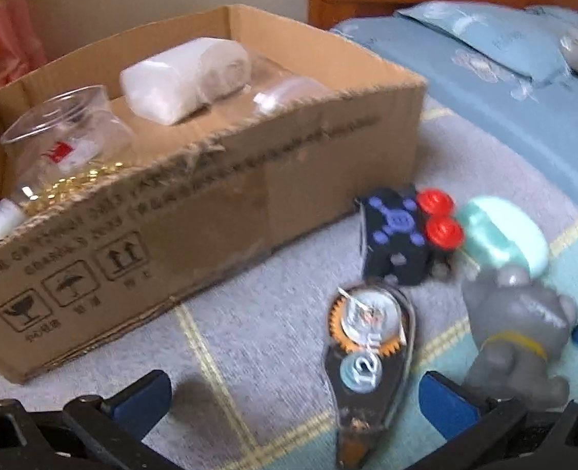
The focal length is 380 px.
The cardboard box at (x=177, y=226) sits 150 millimeters from the camera.
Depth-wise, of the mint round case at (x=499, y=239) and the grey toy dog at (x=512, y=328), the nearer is the grey toy dog.
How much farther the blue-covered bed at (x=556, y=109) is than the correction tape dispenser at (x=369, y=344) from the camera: 444 millimeters.
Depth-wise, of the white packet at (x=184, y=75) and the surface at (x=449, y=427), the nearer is the surface at (x=449, y=427).
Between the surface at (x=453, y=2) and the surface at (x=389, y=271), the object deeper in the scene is the surface at (x=453, y=2).
